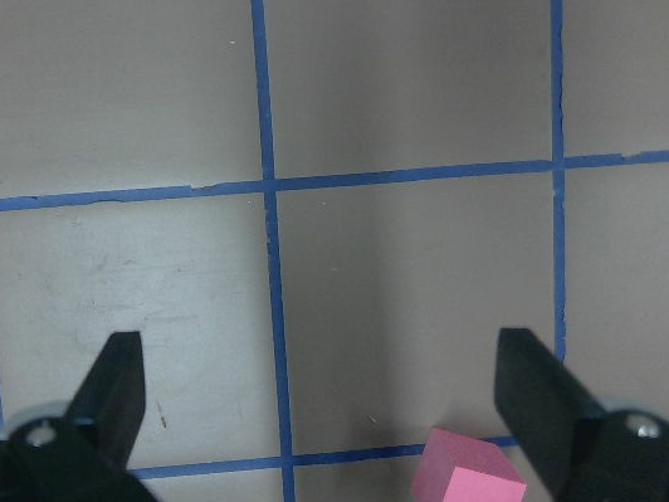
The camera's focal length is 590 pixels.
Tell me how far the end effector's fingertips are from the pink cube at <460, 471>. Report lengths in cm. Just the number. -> 35.2
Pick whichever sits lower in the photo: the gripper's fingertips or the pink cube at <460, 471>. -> the pink cube at <460, 471>
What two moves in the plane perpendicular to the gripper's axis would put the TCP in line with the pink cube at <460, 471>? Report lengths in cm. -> 12.1 right; 22.1 down
